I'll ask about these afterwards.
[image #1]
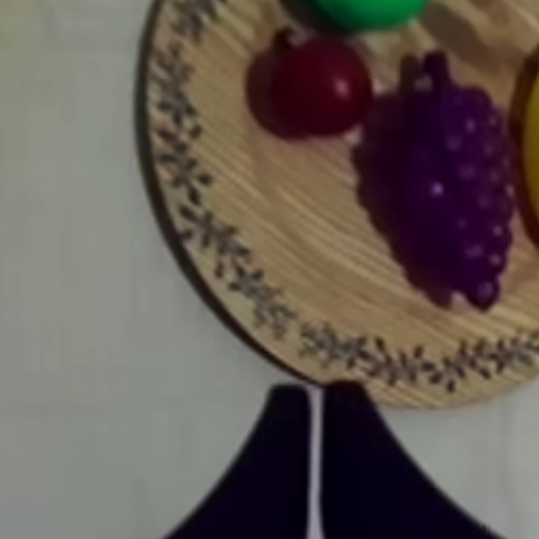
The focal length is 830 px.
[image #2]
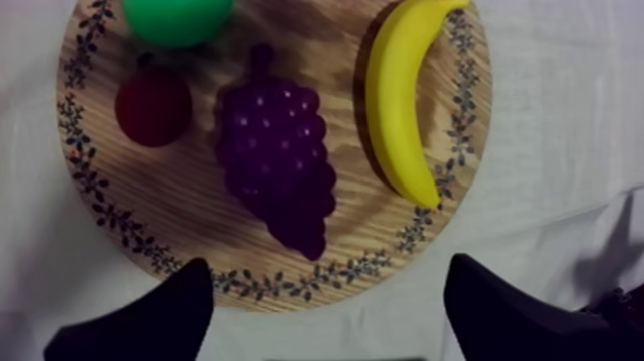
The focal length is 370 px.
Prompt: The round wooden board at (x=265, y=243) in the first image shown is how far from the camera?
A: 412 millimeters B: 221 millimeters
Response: A: 412 millimeters

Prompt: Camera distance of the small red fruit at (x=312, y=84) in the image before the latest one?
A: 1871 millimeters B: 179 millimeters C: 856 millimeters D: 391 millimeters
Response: D: 391 millimeters

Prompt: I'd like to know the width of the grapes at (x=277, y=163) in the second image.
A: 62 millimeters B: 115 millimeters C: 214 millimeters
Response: A: 62 millimeters

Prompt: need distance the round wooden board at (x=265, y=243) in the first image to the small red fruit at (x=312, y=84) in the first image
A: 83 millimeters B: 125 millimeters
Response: A: 83 millimeters

